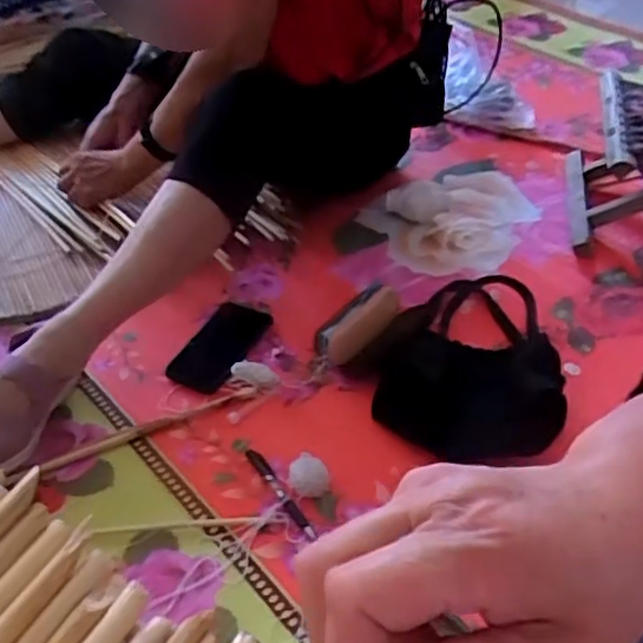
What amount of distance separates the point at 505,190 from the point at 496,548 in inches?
44.52

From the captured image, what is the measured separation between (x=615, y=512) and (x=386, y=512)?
2.74 inches

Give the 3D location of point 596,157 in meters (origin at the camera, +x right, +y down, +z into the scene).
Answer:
(0.473, -0.281, 1.329)

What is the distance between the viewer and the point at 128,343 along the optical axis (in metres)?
0.97

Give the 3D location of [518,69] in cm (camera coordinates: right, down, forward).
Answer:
(39.6, -50.8, 156.1)

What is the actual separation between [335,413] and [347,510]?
0.14m

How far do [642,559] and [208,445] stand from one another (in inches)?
26.67

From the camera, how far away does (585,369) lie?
95.9cm

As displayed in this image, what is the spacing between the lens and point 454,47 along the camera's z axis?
1.38 m

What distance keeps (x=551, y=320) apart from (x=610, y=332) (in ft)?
0.25

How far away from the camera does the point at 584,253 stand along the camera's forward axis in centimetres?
113.4

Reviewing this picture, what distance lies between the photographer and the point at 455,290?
1054 millimetres

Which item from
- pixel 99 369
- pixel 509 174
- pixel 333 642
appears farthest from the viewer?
pixel 509 174

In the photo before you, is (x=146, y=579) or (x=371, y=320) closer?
(x=146, y=579)

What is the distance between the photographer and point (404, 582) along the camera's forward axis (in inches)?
7.65

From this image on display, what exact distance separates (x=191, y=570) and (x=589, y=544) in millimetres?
595

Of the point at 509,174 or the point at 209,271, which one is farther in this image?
the point at 509,174

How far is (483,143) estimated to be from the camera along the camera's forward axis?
53.17 inches

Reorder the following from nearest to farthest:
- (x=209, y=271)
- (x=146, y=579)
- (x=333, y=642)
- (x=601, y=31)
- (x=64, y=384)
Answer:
(x=333, y=642) → (x=146, y=579) → (x=64, y=384) → (x=209, y=271) → (x=601, y=31)

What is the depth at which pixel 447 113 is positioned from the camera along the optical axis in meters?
1.32

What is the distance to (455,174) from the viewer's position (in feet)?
4.19

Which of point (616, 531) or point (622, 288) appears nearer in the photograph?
point (616, 531)

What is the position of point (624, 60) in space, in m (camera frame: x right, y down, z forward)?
(0.620, -0.532, 1.599)
